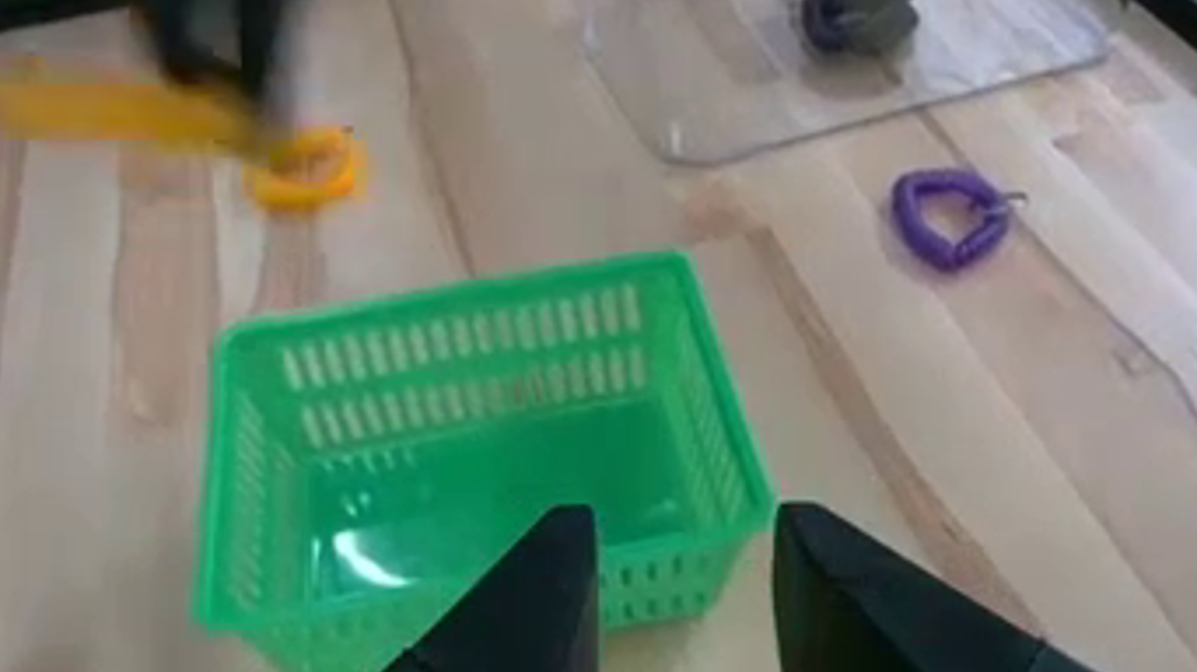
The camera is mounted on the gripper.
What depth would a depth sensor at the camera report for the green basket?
approximately 39.0 centimeters

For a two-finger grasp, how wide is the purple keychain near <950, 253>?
approximately 4.8 centimeters

